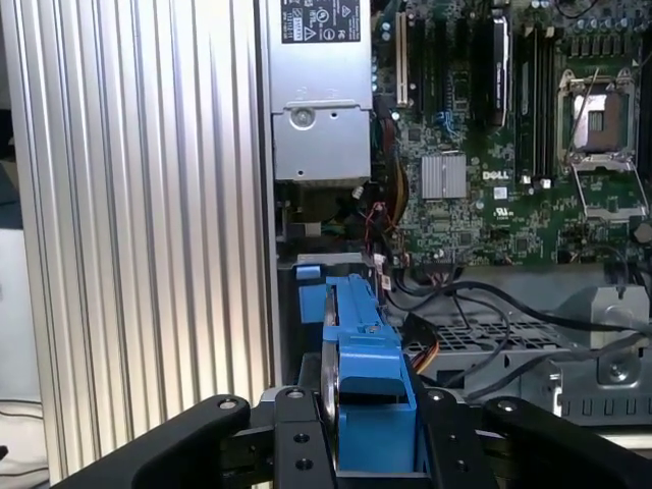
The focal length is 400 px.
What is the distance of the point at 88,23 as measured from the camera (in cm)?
41.1

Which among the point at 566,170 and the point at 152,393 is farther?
the point at 152,393

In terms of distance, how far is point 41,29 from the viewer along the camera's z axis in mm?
412

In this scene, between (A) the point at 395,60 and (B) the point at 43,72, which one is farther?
(B) the point at 43,72

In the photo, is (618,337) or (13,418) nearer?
(618,337)

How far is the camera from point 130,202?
0.43 metres

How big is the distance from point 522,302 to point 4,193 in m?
0.75

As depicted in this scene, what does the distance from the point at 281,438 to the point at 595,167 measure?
429 millimetres

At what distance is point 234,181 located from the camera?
1.400ft

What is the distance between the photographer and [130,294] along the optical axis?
1.435ft

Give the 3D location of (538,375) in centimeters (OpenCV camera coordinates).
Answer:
(16.2, 9.6, 30.6)

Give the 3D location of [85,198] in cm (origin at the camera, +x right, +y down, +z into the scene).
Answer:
(-25.9, -5.5, 42.8)

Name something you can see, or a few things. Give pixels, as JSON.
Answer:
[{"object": "loose cables", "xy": [458, 295]}]

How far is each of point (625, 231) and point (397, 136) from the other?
0.26 m

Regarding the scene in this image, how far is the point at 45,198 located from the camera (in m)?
0.43

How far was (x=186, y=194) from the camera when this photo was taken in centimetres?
42.8

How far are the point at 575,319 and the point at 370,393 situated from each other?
32.1cm

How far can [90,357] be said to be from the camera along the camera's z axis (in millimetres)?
447
